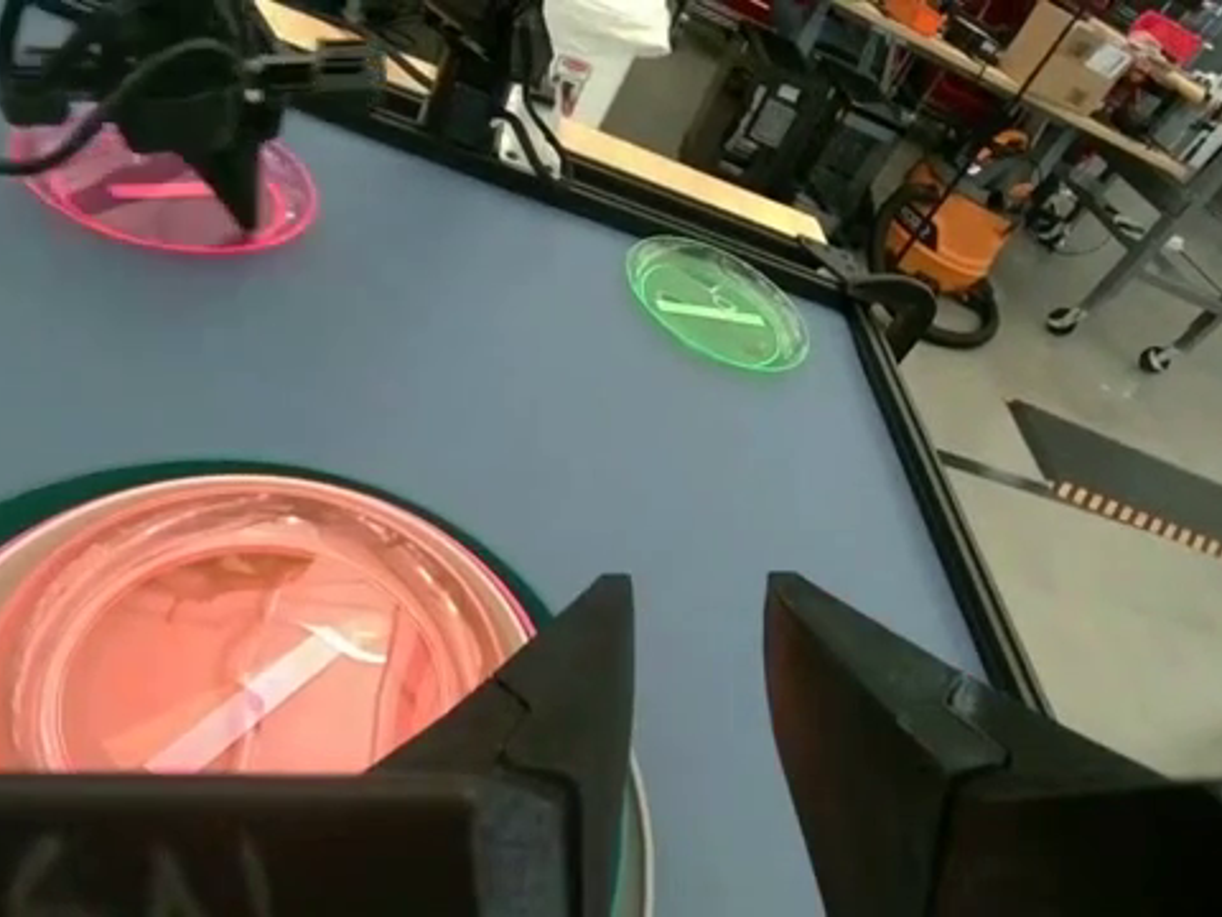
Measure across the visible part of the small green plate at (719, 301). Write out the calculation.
True size ≈ 15.3 cm
Edges: (628, 256), (806, 355)
Size in the image = √((806 - 628)² + (355 - 256)²) = 204 px
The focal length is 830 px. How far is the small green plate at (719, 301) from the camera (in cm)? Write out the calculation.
Distance from the camera = focal length · true size / size in the image = 830 · 15.3 / 204 = 62.2 cm
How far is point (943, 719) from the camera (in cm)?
6.6
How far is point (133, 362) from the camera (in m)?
0.37
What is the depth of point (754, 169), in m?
2.56
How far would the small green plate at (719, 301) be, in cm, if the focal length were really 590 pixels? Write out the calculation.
Distance from the camera = focal length · true size / size in the image = 590 · 15.3 / 204 = 44.2 cm
